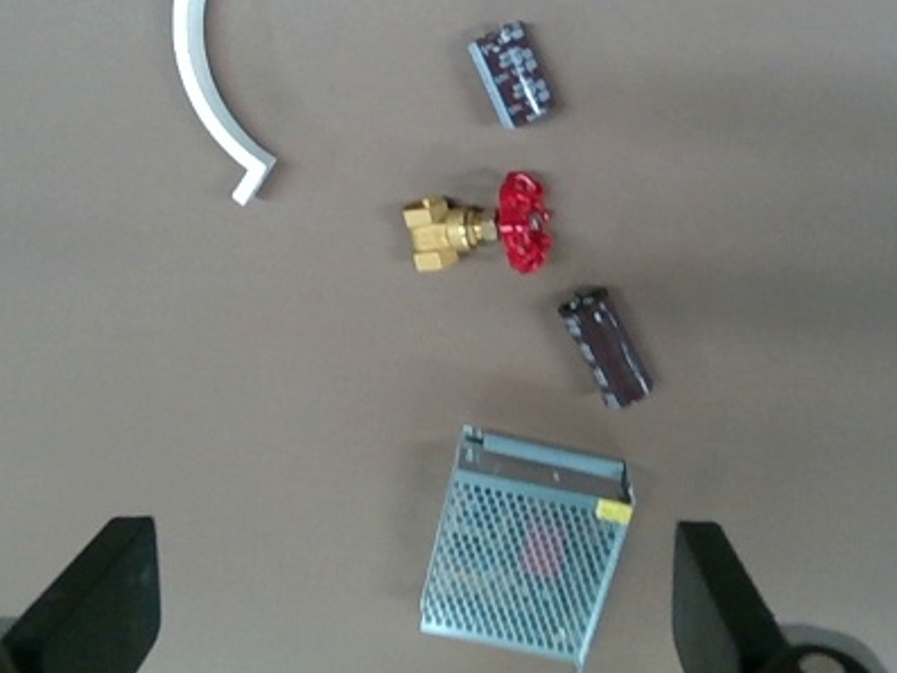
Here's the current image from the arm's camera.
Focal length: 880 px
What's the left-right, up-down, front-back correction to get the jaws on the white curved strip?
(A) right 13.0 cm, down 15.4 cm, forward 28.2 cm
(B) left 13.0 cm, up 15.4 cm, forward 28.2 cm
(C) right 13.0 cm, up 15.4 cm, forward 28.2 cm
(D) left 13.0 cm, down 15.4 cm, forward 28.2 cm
B
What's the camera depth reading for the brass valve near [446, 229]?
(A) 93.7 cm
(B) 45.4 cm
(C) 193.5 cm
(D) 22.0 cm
B
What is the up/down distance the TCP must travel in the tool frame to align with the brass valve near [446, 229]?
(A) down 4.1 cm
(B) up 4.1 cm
B
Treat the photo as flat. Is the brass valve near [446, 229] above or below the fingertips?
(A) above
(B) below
A
